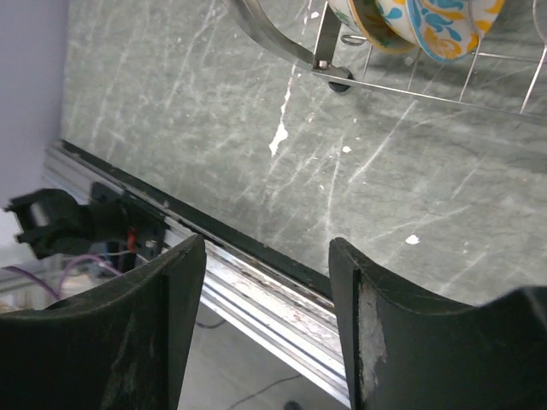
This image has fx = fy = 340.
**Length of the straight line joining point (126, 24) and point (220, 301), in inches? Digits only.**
17.3

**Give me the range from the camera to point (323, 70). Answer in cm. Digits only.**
27.6

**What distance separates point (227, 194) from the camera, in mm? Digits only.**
428

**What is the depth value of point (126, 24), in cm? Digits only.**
51.2

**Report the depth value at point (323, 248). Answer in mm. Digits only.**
358

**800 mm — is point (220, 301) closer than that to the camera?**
yes

